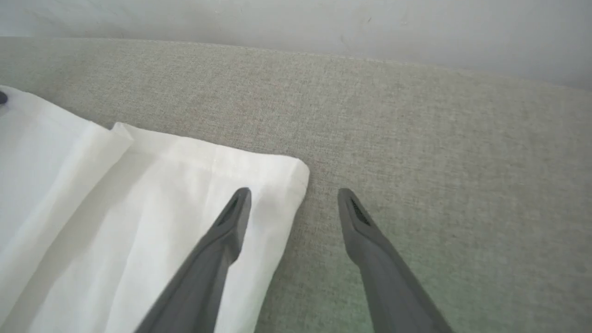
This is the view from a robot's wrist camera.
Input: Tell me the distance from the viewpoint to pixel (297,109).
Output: ~153 millimeters.
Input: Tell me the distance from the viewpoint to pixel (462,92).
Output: ~143 millimeters.
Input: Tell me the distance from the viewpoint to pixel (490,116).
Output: ~134 millimeters.
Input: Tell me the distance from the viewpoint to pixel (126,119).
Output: ~170 millimeters.
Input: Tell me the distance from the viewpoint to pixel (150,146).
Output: ~155 millimeters.
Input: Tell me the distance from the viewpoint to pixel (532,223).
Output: ~109 millimeters.
